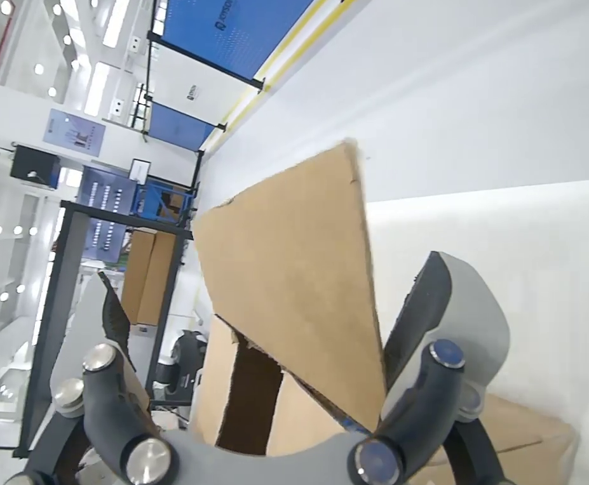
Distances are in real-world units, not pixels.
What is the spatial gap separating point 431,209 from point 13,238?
6.265m

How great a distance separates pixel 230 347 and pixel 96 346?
0.230 meters

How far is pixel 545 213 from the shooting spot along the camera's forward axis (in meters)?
0.232

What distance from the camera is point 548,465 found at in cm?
16.4

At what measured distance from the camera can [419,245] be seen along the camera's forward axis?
0.337m

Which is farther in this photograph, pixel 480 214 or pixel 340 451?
pixel 480 214

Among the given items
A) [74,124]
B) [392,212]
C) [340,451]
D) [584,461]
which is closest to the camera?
[340,451]

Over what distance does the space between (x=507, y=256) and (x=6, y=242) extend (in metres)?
6.351

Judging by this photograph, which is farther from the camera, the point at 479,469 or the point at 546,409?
the point at 546,409

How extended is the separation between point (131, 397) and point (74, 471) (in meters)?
0.021

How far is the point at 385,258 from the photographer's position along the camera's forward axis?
1.256 feet

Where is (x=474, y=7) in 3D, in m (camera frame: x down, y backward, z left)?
(-0.849, -1.092, -0.658)

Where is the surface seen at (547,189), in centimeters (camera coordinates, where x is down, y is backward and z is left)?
(-3.9, -23.5, -19.0)

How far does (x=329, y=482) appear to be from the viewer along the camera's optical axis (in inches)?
2.30

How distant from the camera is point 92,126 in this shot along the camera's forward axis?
3.311 metres

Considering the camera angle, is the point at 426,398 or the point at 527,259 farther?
the point at 527,259

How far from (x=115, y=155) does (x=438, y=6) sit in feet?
11.333

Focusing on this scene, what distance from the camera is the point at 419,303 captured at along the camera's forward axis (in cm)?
9.3

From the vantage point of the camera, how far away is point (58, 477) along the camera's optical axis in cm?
6.3

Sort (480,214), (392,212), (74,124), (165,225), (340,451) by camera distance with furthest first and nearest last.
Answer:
(74,124)
(165,225)
(392,212)
(480,214)
(340,451)

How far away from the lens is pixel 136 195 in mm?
3570

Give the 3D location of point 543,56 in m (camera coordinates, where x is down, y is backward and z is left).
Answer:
(-0.519, -0.846, -0.700)

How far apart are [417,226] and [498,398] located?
17.2 cm
